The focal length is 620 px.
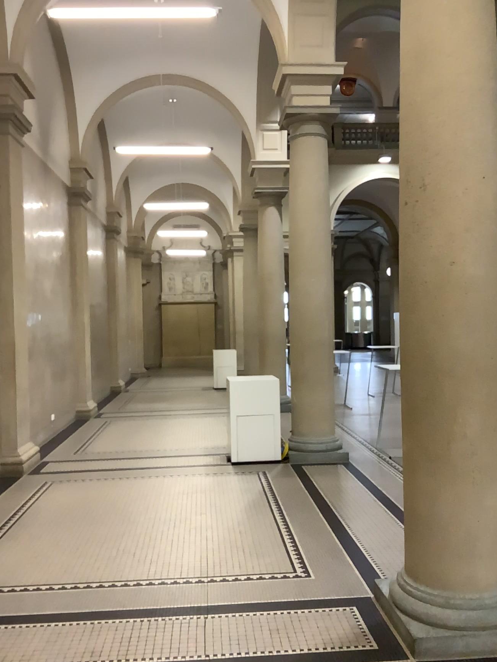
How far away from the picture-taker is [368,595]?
3.68m

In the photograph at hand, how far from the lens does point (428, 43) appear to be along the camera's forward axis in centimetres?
316

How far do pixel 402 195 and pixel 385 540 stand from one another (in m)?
2.54

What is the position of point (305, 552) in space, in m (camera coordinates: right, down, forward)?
(0.40, 1.56, 4.35)

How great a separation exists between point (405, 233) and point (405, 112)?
643 mm

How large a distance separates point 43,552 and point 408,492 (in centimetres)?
278

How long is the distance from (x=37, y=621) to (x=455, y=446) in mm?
2509

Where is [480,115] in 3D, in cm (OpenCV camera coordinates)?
(118, -110, 315)

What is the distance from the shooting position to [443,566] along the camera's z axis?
3209 millimetres

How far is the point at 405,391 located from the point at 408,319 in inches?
15.2

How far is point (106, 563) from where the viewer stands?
430 centimetres

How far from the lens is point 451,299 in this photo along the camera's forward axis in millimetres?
3172

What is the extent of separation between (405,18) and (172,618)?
3533mm

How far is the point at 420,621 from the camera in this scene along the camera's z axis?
3137mm

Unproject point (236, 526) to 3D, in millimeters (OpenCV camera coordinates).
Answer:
(-98, 1561, 4923)

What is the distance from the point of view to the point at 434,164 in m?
3.18

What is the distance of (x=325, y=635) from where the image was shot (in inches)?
128

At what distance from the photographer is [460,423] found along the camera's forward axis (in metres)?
3.16
